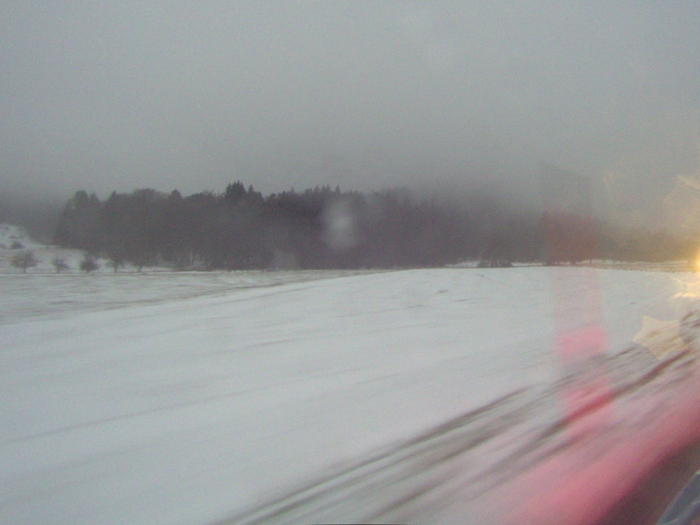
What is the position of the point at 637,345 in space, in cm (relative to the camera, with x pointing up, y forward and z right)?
(-174, 927, 624)

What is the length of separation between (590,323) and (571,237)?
1123 cm

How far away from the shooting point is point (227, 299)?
833 inches

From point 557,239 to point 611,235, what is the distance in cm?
42

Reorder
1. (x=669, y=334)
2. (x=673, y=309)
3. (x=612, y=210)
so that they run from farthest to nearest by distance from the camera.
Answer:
(x=673, y=309) > (x=669, y=334) > (x=612, y=210)

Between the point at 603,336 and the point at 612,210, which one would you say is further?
the point at 603,336

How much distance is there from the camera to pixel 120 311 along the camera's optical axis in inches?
676

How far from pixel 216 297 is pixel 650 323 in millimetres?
19259

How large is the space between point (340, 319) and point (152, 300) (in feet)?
33.9

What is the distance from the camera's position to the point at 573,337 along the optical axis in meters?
10.9

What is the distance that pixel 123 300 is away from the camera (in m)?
21.4

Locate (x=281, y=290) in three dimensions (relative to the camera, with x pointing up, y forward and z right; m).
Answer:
(-1.65, 26.78, -4.22)

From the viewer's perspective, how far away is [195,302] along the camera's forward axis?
2062 centimetres

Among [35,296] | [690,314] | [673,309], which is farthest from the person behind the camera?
[35,296]

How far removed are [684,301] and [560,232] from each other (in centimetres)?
1902

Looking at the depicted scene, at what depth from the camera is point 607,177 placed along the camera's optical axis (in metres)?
3.71

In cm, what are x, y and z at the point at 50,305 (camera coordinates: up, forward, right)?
(-176, 1904, -1285)

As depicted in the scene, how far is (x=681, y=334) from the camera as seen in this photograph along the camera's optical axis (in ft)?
32.8

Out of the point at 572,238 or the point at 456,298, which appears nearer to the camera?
the point at 572,238

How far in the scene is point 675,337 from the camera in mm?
9654

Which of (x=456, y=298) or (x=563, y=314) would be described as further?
(x=456, y=298)

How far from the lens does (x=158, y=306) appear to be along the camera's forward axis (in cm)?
1841

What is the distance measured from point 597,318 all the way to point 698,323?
122 inches
